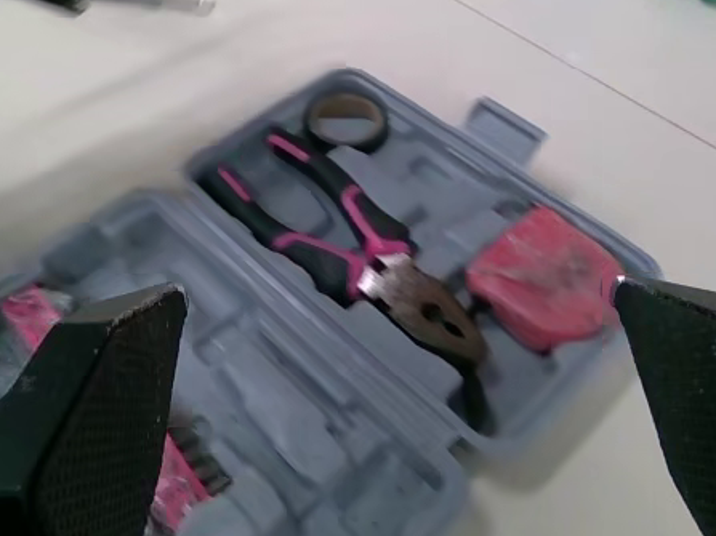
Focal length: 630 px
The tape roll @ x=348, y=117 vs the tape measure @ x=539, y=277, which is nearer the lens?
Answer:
The tape measure
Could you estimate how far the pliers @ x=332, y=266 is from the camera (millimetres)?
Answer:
273 mm
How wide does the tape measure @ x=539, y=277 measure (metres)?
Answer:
0.059 m
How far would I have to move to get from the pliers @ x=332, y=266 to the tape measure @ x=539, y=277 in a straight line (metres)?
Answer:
0.087 m
